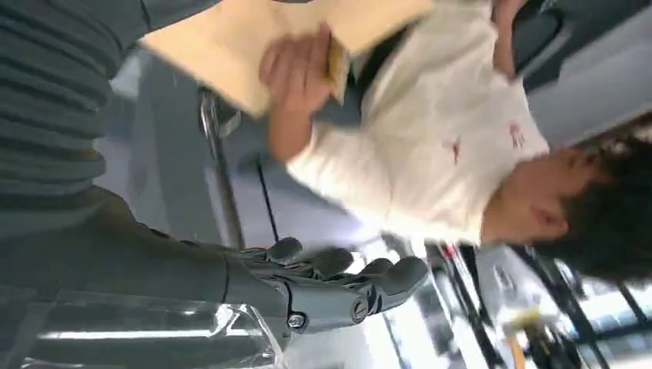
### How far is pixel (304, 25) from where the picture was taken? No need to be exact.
20 in

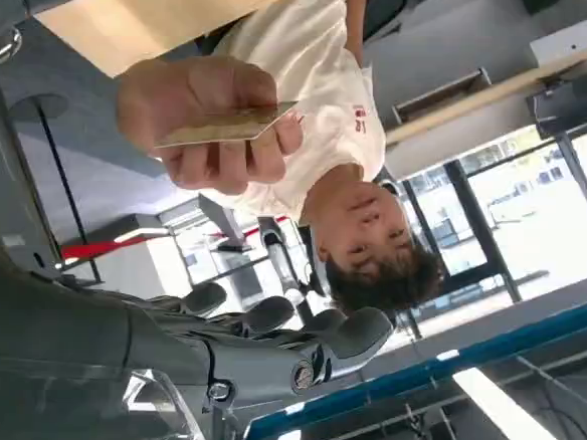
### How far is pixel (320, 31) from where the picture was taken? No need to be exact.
34 in

